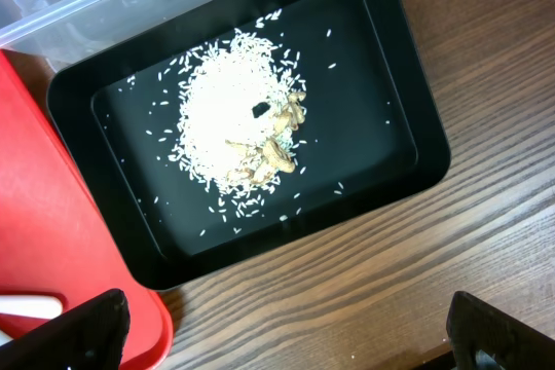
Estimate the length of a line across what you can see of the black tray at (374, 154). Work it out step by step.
True size ~ 27.0 cm
Edges: (88, 184), (417, 57)
Size in the image = sqrt((417 - 88)**2 + (184 - 57)**2) = 353 px
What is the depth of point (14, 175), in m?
0.294
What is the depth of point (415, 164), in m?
0.288
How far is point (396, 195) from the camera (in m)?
0.274
